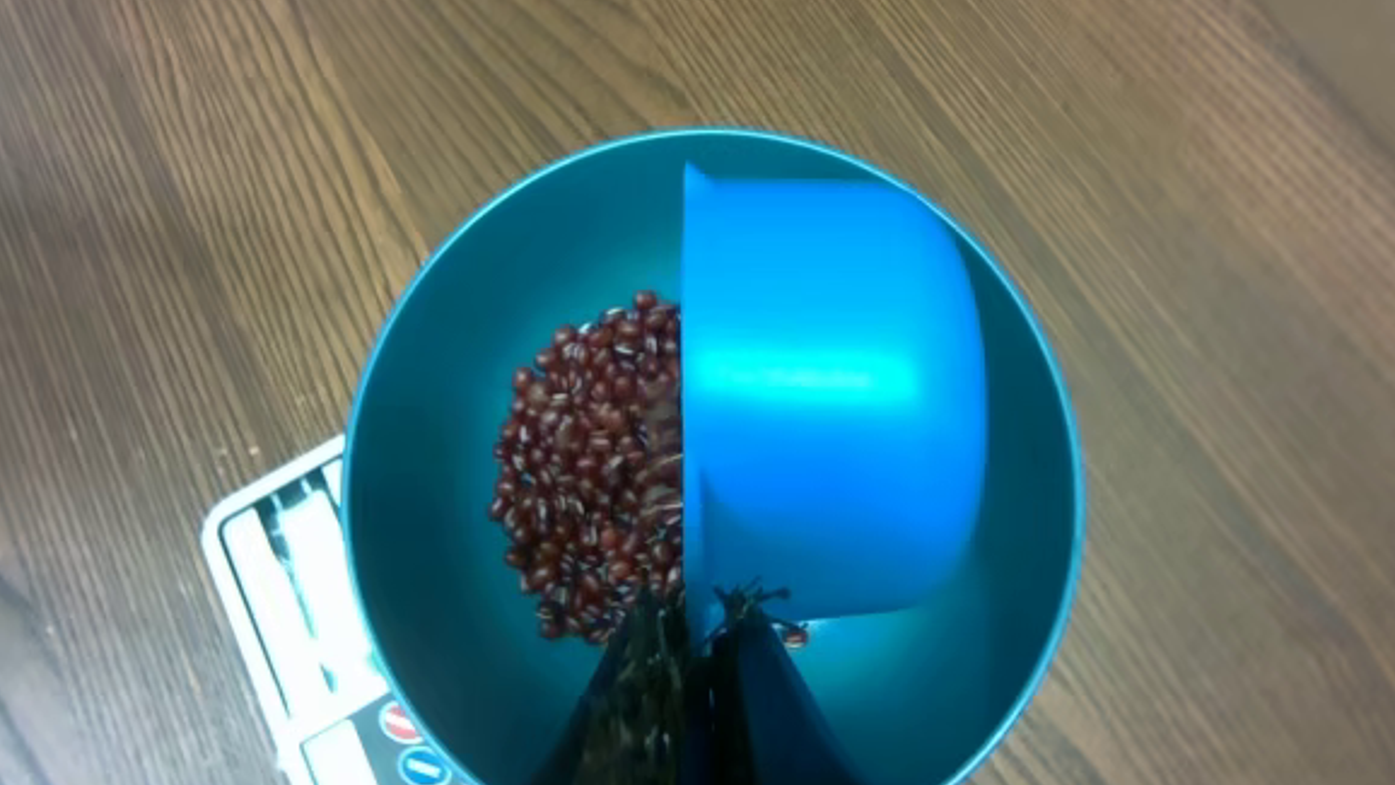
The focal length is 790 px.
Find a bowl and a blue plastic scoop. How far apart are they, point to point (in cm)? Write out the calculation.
Bowl: at (925, 672), depth: about 19.9 cm
Blue plastic scoop: at (833, 394), depth: about 11.0 cm
Gap in the image plane: about 8.4 cm
Depth gap = 19.9 - 11.0 = 8.9 cm
Distance = sqrt(gap in the image plane^2 + depth gap^2) = sqrt(8.4^2 + 8.9^2) = 12.2 cm
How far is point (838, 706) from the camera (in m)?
0.210
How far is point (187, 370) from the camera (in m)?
0.278
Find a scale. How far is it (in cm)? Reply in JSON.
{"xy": [351, 747], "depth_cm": 23.2}
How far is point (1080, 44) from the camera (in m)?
0.341
